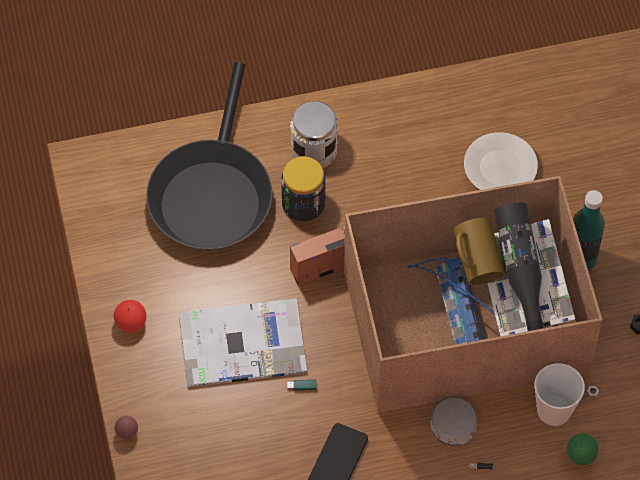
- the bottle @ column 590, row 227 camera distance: 4.3 metres.
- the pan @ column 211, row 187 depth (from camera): 4.5 metres.
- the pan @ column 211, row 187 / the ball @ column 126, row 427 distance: 0.5 metres.
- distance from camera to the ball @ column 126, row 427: 4.2 metres.
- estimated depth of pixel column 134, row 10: 5.8 metres.
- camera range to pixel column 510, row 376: 4.2 metres.
